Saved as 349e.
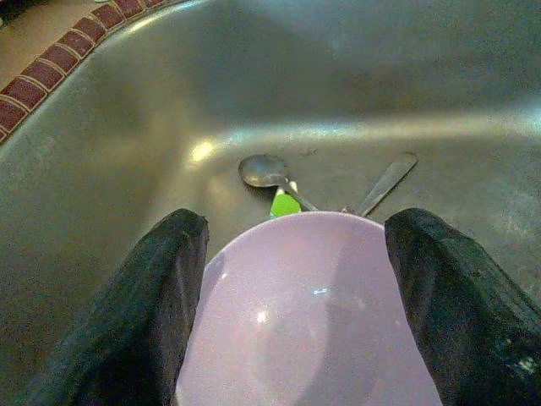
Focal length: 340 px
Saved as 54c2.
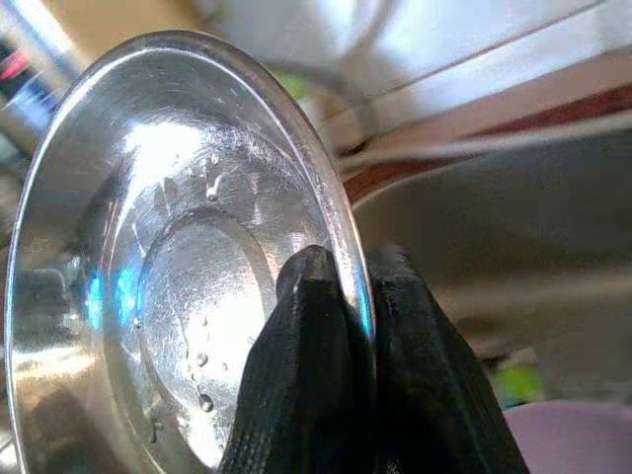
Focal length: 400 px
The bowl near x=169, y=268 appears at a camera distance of 15.5 centimetres.
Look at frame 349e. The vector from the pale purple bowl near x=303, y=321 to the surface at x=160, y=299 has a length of 11.0 centimetres.
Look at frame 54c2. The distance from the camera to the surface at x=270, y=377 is 6.0 centimetres.
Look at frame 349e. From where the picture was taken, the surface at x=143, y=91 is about 27.4 centimetres away.
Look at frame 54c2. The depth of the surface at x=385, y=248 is 8.8 centimetres.
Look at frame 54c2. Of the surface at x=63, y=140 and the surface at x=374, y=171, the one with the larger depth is the surface at x=374, y=171.
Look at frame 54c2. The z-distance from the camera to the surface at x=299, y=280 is 7.4 centimetres.
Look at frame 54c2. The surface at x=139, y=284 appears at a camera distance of 16.9 centimetres.
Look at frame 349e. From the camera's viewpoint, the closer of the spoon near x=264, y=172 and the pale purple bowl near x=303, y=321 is the pale purple bowl.
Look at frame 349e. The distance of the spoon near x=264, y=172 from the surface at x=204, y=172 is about 5.9 centimetres.
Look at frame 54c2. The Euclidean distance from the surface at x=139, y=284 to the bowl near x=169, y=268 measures 2.4 centimetres.
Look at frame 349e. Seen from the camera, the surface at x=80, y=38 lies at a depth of 23.9 centimetres.
